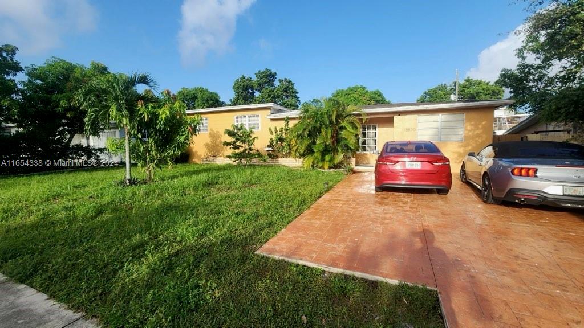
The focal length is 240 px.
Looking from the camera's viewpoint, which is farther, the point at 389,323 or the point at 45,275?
the point at 45,275

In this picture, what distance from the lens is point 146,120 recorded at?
664cm

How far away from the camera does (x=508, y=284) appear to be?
2270 mm

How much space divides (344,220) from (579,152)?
14.4 ft

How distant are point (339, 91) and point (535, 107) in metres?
27.6

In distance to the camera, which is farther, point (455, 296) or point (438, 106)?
point (438, 106)

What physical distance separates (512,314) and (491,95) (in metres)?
40.8

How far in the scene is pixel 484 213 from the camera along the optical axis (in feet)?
14.4

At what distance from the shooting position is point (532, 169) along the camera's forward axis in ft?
12.9

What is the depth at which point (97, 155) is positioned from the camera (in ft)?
45.4

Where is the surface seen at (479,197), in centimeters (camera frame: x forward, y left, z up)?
(552, -439, -78)

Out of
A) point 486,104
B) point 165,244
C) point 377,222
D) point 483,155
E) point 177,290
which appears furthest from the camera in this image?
point 486,104

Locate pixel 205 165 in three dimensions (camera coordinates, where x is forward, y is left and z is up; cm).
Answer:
(1272, 465, -11)

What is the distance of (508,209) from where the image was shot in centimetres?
456

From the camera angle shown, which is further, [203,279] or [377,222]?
[377,222]

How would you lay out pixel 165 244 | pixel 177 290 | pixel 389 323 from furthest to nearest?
pixel 165 244 → pixel 177 290 → pixel 389 323

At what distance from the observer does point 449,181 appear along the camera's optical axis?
5254 millimetres

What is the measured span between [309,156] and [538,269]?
314 inches

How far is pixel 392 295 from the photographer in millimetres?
2137

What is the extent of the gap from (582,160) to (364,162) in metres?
7.74

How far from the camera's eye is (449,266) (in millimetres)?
2607

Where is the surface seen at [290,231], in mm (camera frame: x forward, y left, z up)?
(3613, 22, -1034)

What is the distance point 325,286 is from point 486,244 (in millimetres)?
2406
